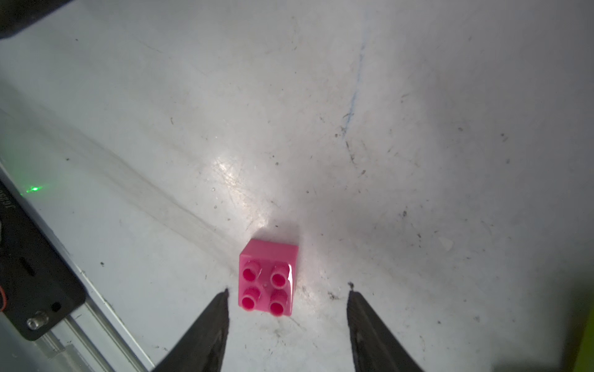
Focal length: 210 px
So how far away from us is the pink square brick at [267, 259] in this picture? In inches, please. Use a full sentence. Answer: From the lens, the pink square brick is about 4.5in away.
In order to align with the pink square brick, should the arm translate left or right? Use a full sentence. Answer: With respect to the fingers, the pink square brick is located on the left.
